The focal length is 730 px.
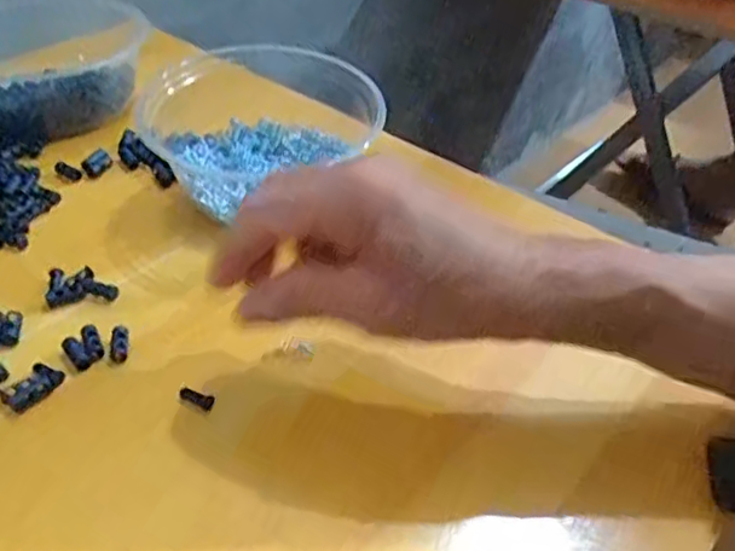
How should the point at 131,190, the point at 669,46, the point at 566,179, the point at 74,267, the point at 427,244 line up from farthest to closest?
1. the point at 566,179
2. the point at 669,46
3. the point at 131,190
4. the point at 74,267
5. the point at 427,244

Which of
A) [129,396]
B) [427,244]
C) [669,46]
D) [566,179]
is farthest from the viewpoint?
[566,179]

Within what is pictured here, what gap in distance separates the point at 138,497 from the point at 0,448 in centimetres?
6.5

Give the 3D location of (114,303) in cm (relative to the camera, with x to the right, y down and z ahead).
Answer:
(-13.1, 1.5, 38.0)

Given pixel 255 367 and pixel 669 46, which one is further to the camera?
pixel 669 46

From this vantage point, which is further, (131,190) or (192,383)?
(131,190)

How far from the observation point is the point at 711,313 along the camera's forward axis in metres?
0.278

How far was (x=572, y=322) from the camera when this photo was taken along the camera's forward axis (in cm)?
28.5

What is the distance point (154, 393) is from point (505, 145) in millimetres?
1423

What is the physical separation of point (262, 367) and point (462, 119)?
1.374 meters

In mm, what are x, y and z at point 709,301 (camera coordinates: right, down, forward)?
(129, 10, 277)

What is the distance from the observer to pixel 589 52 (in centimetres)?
140.5

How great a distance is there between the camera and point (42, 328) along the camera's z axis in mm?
361

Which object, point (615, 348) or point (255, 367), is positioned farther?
point (255, 367)

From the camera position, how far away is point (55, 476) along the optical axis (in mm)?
303

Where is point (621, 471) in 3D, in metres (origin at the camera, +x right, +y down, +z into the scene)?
(0.113, 0.088, 0.328)

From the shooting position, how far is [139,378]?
0.341m

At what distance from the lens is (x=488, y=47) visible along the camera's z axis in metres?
1.428

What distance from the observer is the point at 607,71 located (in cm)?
146.2

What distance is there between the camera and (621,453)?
32.9cm

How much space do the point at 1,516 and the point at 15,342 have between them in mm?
93

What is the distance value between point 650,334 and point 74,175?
0.356 metres

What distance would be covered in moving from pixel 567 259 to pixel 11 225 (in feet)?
1.033
